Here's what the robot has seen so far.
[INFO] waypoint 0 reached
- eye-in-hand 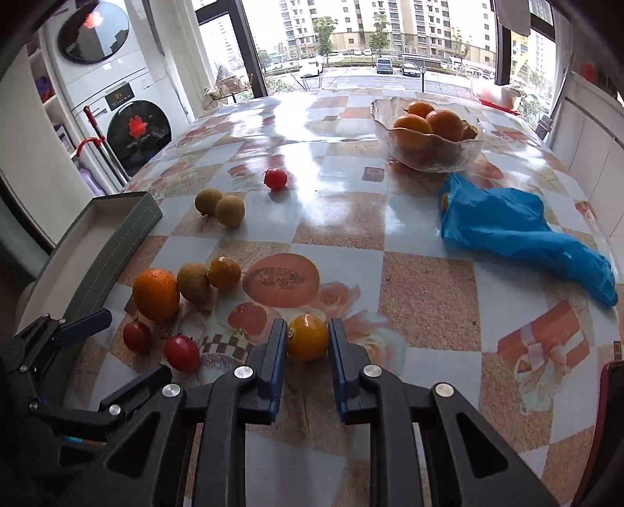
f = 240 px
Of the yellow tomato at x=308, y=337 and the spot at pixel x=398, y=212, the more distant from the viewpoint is the spot at pixel x=398, y=212.
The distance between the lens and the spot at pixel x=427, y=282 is 13.7 centimetres.
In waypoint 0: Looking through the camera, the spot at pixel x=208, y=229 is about 20.5 centimetres away.
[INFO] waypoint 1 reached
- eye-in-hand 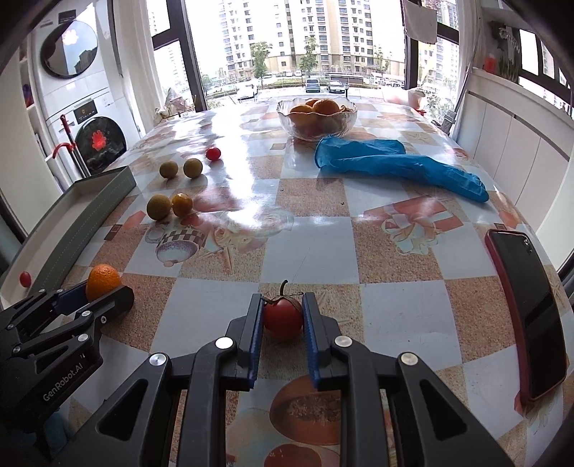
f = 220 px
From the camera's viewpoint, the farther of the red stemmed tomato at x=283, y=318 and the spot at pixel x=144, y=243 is the spot at pixel x=144, y=243.
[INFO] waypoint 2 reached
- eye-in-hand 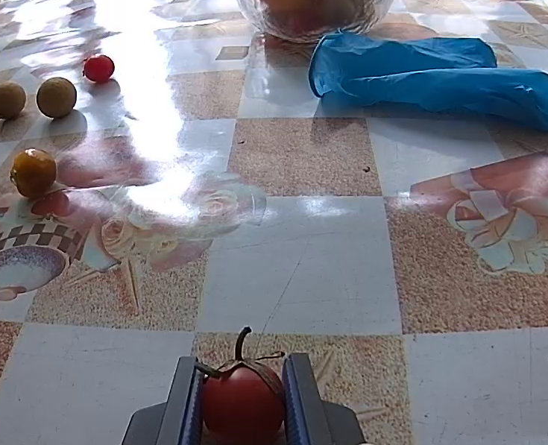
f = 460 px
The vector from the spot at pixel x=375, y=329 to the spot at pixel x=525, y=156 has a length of 13.3 centimetres.
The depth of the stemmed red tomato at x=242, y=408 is 10.3 centimetres.
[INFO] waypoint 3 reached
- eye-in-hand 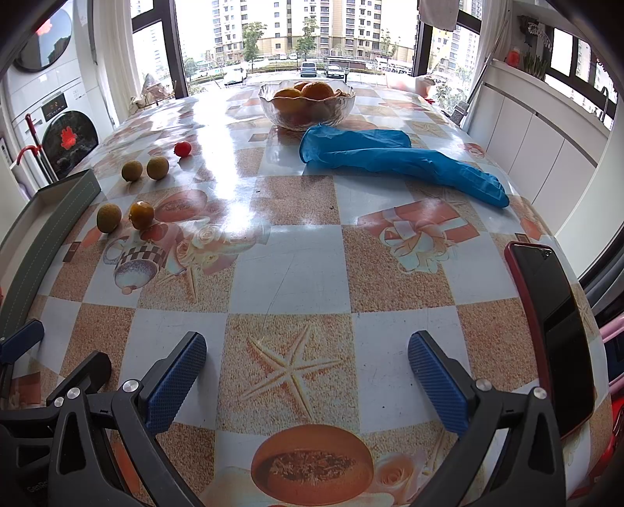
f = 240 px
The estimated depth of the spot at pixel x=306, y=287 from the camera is 13.4 centimetres.
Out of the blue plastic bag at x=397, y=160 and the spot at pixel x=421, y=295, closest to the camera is the spot at pixel x=421, y=295.
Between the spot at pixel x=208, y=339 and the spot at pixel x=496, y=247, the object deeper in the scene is the spot at pixel x=496, y=247.
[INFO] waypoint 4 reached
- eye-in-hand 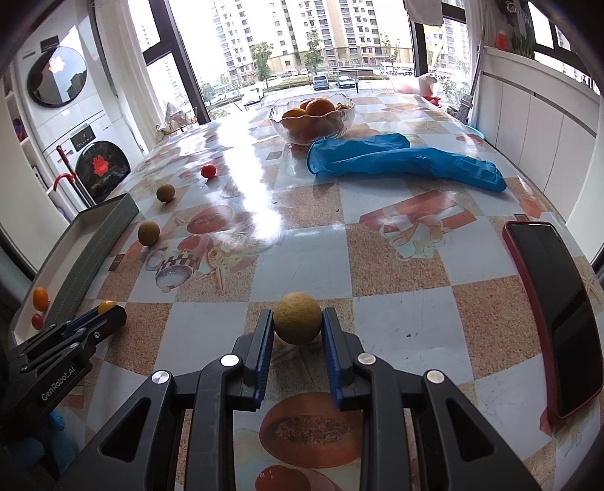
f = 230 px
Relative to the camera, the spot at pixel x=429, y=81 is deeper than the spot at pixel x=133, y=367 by 79.4 centimetres.
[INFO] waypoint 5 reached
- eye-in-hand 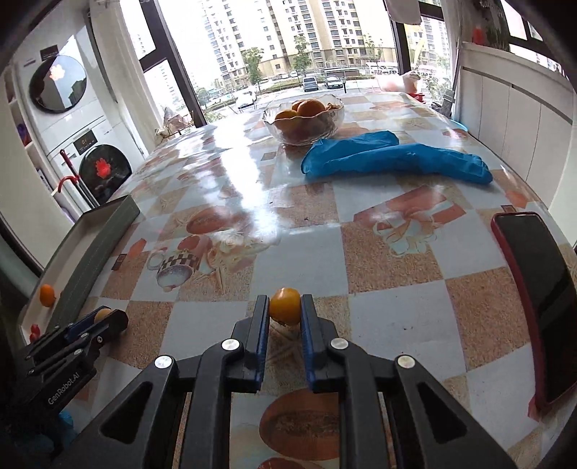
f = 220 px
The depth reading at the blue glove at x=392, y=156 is 19.2 centimetres.
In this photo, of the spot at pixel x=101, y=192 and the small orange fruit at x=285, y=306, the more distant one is the spot at pixel x=101, y=192.
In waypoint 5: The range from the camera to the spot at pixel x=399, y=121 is 29.8 centimetres.
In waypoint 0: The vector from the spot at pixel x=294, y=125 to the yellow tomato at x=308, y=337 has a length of 32.5 centimetres.
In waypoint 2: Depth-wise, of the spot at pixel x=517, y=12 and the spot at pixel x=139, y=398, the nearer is the spot at pixel x=139, y=398.
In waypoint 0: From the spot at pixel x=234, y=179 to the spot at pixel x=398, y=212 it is 18.0 centimetres.
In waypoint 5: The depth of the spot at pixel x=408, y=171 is 19.9 centimetres.
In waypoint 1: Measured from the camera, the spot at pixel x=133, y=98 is 127.2 centimetres away.
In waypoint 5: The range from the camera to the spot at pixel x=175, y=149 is 51.1 centimetres.
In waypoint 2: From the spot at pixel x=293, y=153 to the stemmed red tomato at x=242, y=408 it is 13.4 centimetres.
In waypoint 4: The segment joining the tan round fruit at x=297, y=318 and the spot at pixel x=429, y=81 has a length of 159.2 centimetres.
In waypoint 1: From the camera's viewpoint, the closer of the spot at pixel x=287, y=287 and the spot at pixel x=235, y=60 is the spot at pixel x=287, y=287.
